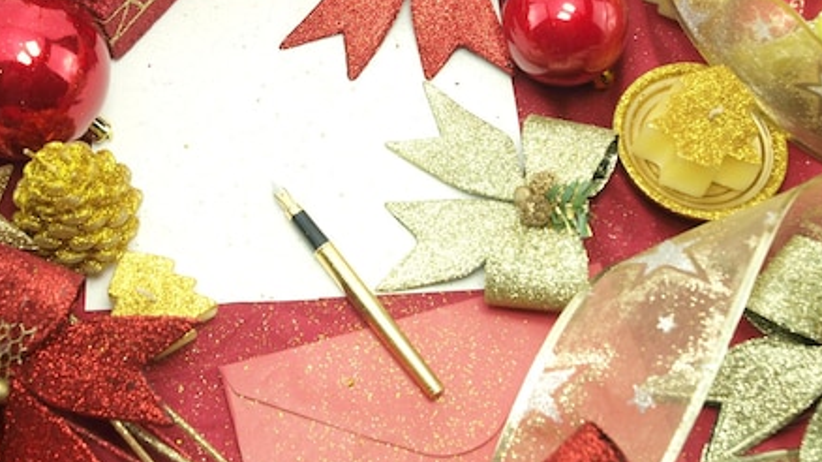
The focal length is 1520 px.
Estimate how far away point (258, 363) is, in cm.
68.8
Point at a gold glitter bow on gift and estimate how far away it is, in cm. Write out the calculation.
Position in the image: (505, 205)
Edges: (383, 280), (614, 168)
Size in pixels = √((614 - 383)² + (280 - 168)²) = 257 px
Real size ≈ 12.0 cm
Distance = focal length · real size / size in pixels = 1520 · 12.0 / 257 = 71.0 cm
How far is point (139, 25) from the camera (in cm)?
76.3
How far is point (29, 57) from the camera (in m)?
0.680
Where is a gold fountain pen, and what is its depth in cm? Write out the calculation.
Position in the image: (361, 297)
Edges: (276, 190), (440, 395)
Size in pixels = √((440 - 276)² + (395 - 190)²) = 263 px
Real size ≈ 12.0 cm
Distance = focal length · real size / size in pixels = 1520 · 12.0 / 263 = 69.4 cm
